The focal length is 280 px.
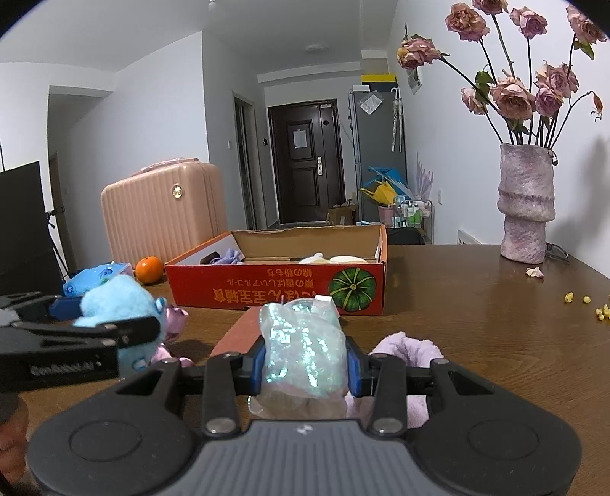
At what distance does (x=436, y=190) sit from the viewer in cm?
176.2

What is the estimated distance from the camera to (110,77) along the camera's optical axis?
2.23m

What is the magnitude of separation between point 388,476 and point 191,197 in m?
0.59

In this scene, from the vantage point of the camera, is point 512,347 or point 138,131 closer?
point 512,347

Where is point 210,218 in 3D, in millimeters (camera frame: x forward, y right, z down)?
(591, -209, -126)

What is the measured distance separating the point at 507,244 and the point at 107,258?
13.691ft

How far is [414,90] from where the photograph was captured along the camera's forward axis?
1.85m

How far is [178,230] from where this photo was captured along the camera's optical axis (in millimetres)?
561

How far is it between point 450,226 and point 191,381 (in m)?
1.73

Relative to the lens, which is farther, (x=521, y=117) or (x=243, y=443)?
(x=521, y=117)

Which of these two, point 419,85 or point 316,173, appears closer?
point 419,85

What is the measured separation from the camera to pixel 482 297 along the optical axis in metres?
0.36

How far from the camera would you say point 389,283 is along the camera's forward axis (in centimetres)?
43.5

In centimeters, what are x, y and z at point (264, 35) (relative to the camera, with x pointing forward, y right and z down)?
(241.5, -48.9, -281.8)

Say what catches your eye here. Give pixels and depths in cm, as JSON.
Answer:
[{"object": "counter", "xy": [476, 305], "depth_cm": 33.8}, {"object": "box", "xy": [283, 290], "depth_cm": 36.5}, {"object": "crinkly bag", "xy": [303, 351], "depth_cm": 11.5}]

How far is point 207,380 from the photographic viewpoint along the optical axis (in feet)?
0.25

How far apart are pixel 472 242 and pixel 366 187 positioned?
1753 millimetres

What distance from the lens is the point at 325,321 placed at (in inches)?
5.02
